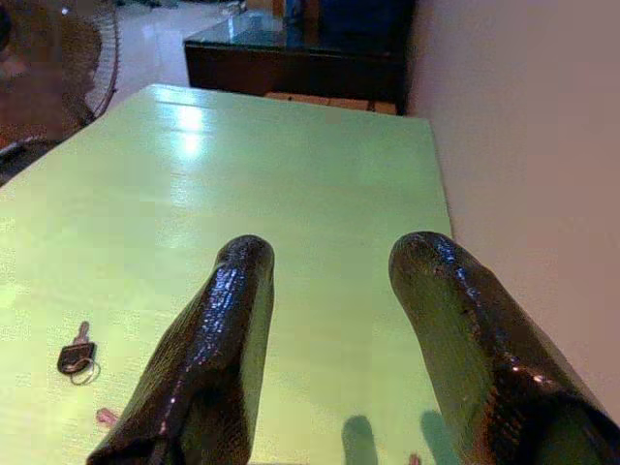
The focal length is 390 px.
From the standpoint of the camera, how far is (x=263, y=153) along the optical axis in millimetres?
466

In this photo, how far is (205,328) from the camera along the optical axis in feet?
0.211

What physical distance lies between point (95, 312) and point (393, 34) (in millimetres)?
983

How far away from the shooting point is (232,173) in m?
0.426

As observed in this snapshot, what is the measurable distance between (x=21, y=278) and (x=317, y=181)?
0.275 meters

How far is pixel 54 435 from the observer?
210mm

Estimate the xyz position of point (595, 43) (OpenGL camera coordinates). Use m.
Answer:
(0.149, 0.099, -0.204)

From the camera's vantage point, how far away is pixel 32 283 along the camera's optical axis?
290 mm

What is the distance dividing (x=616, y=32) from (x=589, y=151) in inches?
2.24

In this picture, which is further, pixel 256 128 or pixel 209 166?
pixel 256 128

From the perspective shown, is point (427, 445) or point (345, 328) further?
point (345, 328)

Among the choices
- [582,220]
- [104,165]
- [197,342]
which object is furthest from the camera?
[104,165]

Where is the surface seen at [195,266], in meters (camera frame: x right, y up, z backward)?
(-0.093, -0.029, -0.313)

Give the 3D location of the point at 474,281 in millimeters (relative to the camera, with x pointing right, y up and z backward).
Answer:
(31, -10, -75)

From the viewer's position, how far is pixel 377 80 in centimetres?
87.5

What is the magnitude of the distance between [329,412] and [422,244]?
0.556ft

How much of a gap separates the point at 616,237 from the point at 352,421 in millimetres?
160

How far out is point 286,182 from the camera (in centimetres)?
41.7

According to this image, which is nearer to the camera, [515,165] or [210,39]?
[515,165]

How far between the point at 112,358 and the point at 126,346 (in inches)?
0.43

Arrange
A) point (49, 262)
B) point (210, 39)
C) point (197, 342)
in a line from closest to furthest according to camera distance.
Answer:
point (197, 342), point (49, 262), point (210, 39)

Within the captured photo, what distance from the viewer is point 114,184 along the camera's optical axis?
398 millimetres

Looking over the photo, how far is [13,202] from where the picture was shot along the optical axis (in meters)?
0.363
